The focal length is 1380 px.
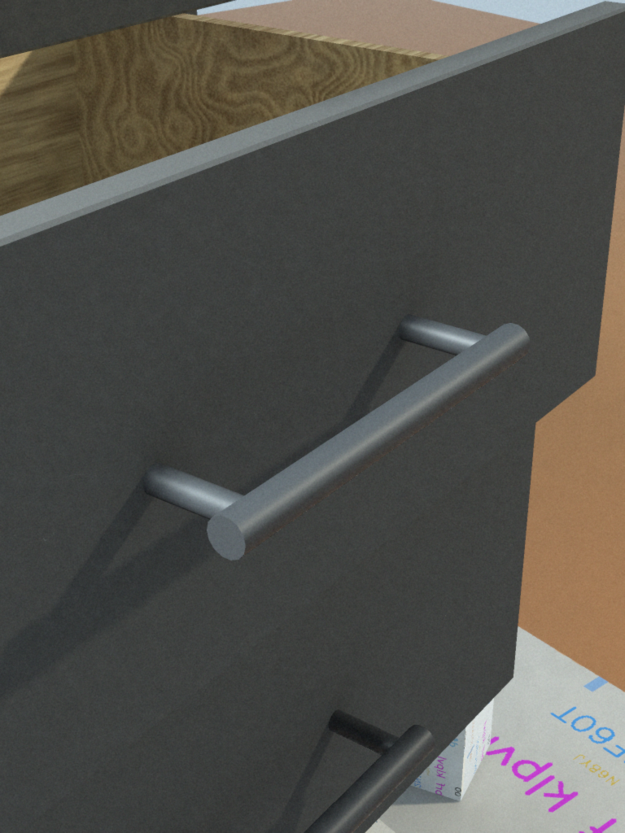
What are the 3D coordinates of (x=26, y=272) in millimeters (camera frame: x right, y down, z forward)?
(-57, -28, 273)

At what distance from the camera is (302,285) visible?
353mm

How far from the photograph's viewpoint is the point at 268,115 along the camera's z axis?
0.573 m

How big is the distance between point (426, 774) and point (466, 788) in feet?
0.087

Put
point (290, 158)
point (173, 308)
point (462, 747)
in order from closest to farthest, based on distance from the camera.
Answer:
point (173, 308), point (290, 158), point (462, 747)

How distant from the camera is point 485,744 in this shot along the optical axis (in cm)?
82.8

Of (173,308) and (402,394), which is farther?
(402,394)

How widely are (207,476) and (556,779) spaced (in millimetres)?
540

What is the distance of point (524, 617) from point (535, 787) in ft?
4.112

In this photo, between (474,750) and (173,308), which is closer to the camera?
(173,308)

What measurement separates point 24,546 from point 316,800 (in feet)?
0.780

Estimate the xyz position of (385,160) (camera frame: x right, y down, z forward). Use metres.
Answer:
(0.020, -0.069, 0.369)

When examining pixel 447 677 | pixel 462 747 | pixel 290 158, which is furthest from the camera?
pixel 462 747

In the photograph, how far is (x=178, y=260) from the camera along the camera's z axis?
1.017 ft

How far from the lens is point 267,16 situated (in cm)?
589.1

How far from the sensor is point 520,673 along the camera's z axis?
2.960 feet

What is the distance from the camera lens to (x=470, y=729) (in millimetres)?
784

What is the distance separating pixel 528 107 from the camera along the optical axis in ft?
1.407

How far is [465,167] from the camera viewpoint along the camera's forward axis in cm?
40.7

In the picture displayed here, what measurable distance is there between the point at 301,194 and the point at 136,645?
11.8 cm

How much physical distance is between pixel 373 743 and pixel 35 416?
0.235m

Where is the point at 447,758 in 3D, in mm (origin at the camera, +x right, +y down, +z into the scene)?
(77, 195, 787)
